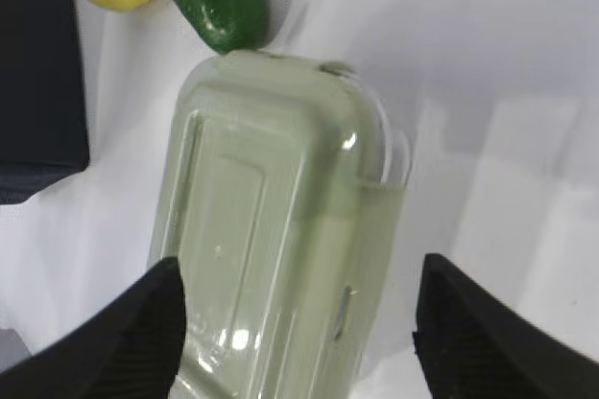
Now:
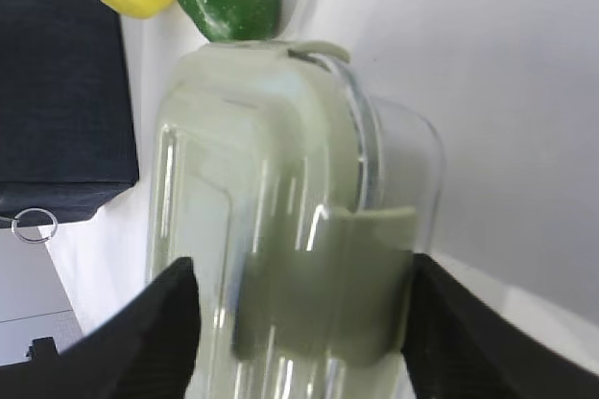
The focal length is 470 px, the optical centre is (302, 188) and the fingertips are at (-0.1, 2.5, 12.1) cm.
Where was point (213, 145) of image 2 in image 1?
[247, 131]
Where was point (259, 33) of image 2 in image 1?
[254, 42]
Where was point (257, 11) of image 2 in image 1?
[257, 23]
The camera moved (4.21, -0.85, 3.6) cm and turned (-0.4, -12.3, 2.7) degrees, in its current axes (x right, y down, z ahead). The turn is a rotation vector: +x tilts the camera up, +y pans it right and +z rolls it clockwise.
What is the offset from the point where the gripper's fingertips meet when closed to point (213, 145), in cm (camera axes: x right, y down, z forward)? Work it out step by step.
Match in image 1: (247, 131)
Lens distortion: small
Corrected for the turn = (247, 131) rotated by (0.4, 12.3, -2.7) degrees = (346, 128)
Parallax in x = 346 - 213 = 133 px
Pixels from centre = 346 - 302 = 44 px
Depth = (focal length * move right - pixels from centre * move ahead) / parallax = (470 * 4.21 - 44 * 3.6) / 133 = (1978.7 - 158.4) / 133 = 1820.3 / 133 = 13.7 cm
Right of the camera = (x - centre x) * depth / focal length = (213 - 302) * 13.7 / 470 = -2.6 cm
Down from the camera = (y - centre y) * depth / focal length = (145 - 188) * 13.7 / 470 = -1.3 cm
Offset = (right, down, depth) - fingertips = (-2.6, -1.3, 13.7) - (-0.1, 2.5, 12.1) = (-2.5, -3.8, 1.6) cm
Between the fingers? no
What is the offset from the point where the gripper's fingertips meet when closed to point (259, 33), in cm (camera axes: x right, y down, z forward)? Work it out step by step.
Match in image 1: (254, 42)
Lens distortion: small
Corrected for the turn = (254, 42) rotated by (0.4, 12.3, -2.7) degrees = (348, 38)
Parallax in x = 348 - 259 = 89 px
Pixels from centre = 348 - 302 = 46 px
Depth = (focal length * move right - pixels from centre * move ahead) / parallax = (470 * 4.21 - 46 * 3.6) / 89 = (1978.7 - 165.6) / 89 = 1813.1 / 89 = 20.4 cm
Right of the camera = (x - centre x) * depth / focal length = (259 - 302) * 20.4 / 470 = -1.9 cm
Down from the camera = (y - centre y) * depth / focal length = (33 - 188) * 20.4 / 470 = -6.7 cm
Offset = (right, down, depth) - fingertips = (-1.9, -6.7, 20.4) - (-0.1, 2.5, 12.1) = (-1.8, -9.2, 8.3) cm
Between the fingers? no
